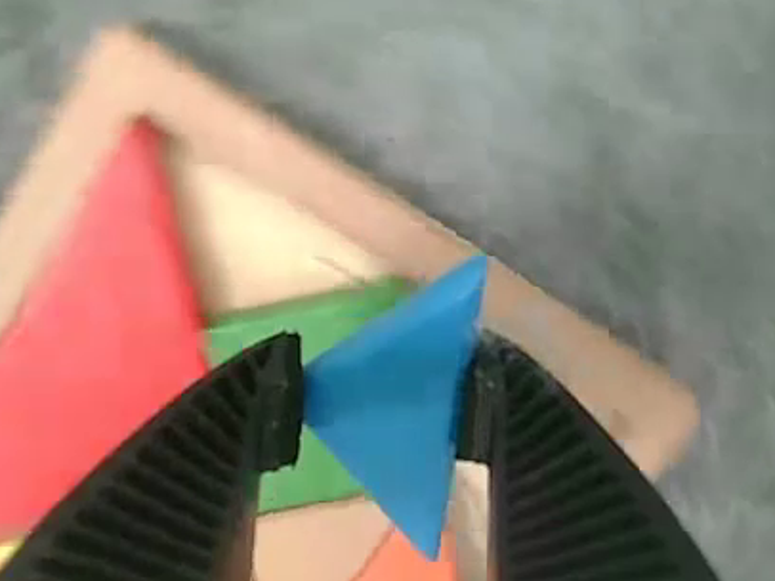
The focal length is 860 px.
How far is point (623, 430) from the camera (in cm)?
16.2
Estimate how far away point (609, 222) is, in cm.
16.2
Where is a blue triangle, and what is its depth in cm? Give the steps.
Location: (396, 400)
Endpoints: (305, 378), (459, 407)
Size in pixels = sqrt((459 - 305)^2 + (407 - 378)^2) = 157 px
Real size ≈ 2.3 cm
Depth = focal length * real size / size in pixels = 860 * 2.3 / 157 = 12.6 cm
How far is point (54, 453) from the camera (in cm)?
15.3
